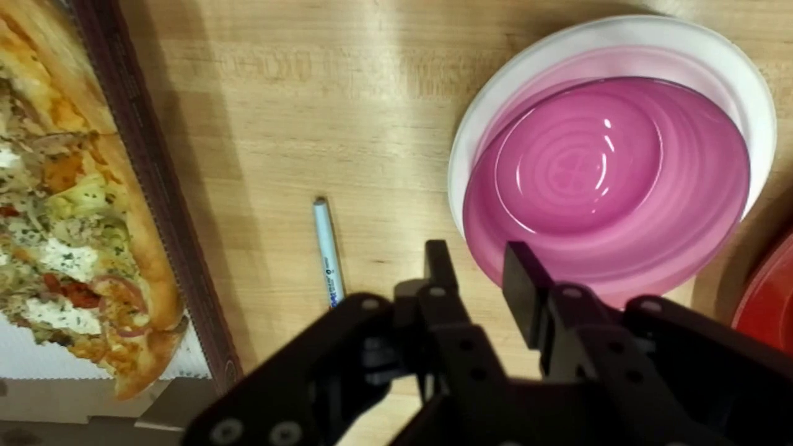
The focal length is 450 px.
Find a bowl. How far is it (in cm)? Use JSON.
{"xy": [609, 183], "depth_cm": 24.2}
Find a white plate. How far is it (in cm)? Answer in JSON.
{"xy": [728, 79], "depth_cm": 18.9}
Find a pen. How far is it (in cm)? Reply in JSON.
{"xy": [326, 237], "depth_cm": 28.1}
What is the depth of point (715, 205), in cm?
22.2
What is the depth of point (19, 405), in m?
0.41
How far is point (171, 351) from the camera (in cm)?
32.0
